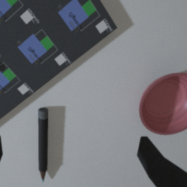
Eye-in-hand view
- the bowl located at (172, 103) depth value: 29.1 cm
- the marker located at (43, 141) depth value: 26.8 cm
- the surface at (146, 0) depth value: 24.3 cm
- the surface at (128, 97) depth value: 28.1 cm
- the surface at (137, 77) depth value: 27.3 cm
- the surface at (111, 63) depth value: 26.1 cm
